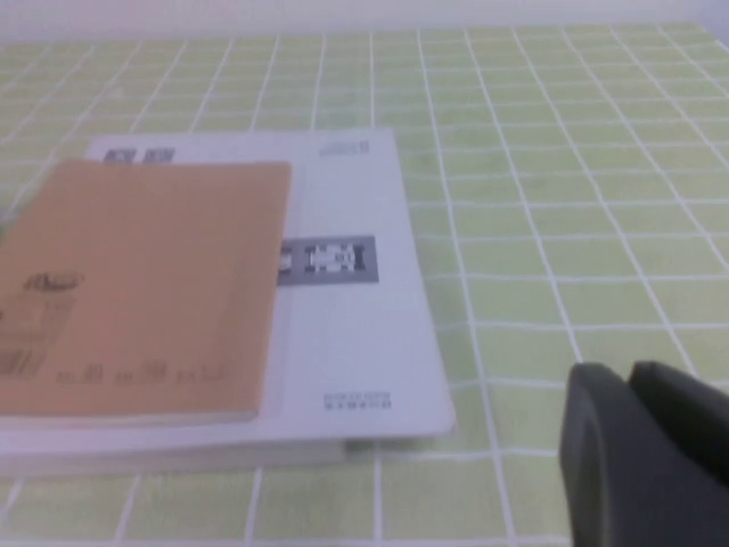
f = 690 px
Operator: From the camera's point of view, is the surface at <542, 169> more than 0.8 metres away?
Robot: No.
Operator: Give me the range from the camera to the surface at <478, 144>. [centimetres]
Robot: Depth: 50.4 centimetres.
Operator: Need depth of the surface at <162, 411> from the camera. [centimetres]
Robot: The depth is 26.8 centimetres.
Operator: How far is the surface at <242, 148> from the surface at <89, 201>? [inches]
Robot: Estimated: 4.4 inches.
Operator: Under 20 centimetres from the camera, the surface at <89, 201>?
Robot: No.
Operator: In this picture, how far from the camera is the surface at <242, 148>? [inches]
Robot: Depth: 18.2 inches.
